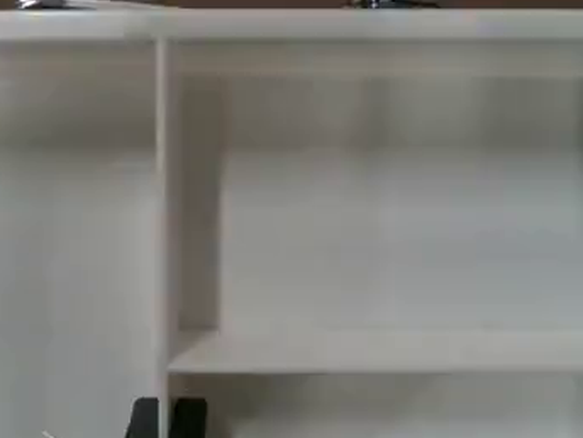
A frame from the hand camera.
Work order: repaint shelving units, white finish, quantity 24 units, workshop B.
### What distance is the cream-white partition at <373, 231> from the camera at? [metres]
0.174m

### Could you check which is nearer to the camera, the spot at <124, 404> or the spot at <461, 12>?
the spot at <461, 12>

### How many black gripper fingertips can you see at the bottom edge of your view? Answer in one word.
Two

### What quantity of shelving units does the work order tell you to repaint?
24 units

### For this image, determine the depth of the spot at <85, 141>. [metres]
0.160m

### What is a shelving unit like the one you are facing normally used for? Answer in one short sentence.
It is used for storing or displaying things.

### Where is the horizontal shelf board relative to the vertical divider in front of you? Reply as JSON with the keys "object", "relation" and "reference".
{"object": "horizontal shelf board", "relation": "to the right of and next to", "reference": "vertical divider"}

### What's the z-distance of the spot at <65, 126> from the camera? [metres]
0.159m

